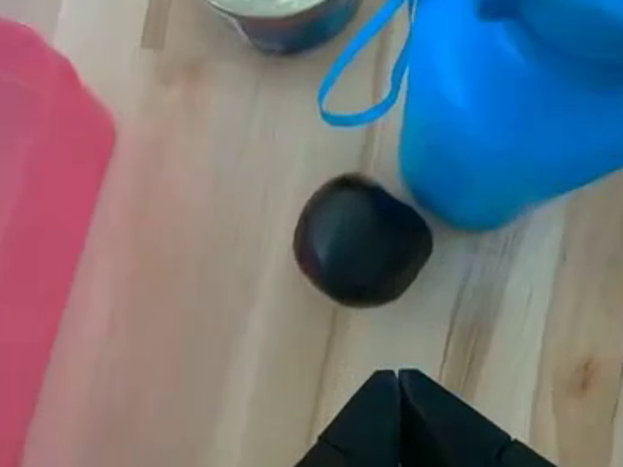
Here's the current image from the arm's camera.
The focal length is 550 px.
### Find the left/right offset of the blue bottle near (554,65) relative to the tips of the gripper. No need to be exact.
Right: 3 centimeters

